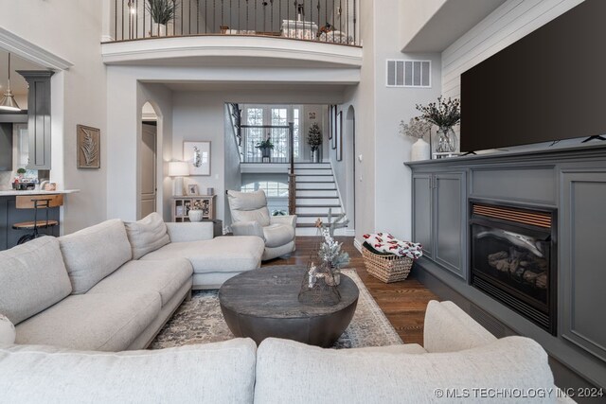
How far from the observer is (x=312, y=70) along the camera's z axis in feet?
16.5

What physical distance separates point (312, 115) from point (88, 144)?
7878 mm

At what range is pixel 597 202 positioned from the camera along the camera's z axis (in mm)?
1601

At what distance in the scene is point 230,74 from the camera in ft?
16.3

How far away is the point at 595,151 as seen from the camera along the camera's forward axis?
1571 mm

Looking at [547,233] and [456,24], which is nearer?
[547,233]

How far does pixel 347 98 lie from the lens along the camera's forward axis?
20.4 ft

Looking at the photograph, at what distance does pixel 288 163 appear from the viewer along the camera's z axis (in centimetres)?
949

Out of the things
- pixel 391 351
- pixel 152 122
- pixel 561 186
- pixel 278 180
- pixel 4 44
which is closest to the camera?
pixel 391 351

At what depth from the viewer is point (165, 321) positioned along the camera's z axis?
2309 mm

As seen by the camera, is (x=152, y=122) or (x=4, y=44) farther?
(x=152, y=122)

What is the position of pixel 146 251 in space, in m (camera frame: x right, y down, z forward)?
(-1.56, 0.49, 3.09)

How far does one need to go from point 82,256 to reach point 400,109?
3.97 metres

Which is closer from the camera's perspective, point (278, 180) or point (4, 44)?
point (4, 44)

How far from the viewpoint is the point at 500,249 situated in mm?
2516

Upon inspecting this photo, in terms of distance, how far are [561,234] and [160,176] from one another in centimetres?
595

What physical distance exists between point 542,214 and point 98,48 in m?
5.86

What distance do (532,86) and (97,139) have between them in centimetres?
537

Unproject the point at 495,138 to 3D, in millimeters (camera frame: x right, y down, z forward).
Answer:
(1699, -559, 2738)

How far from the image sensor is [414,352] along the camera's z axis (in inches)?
47.8

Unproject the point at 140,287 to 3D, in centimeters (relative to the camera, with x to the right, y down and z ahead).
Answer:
(-112, 59, 214)

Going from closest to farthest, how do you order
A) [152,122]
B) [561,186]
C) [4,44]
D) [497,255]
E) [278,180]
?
1. [561,186]
2. [497,255]
3. [4,44]
4. [152,122]
5. [278,180]

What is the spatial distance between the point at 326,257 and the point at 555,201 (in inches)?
57.3
